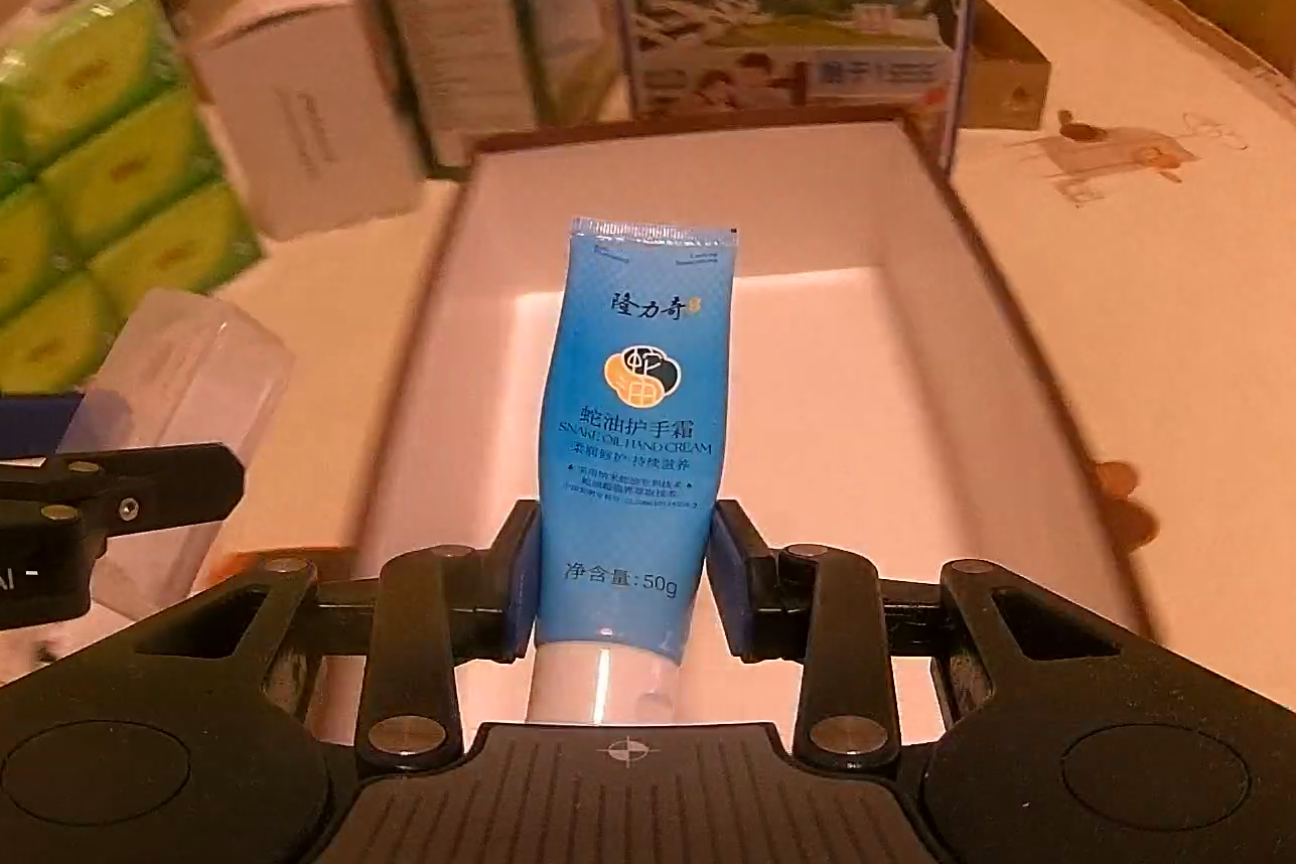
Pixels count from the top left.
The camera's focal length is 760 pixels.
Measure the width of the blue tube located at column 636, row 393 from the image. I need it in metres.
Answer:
0.036 m
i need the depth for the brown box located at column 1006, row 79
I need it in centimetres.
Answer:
55.3 cm
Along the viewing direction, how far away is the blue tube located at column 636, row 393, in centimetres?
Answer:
15.3 cm
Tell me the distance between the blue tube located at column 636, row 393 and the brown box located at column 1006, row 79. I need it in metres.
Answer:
0.562 m
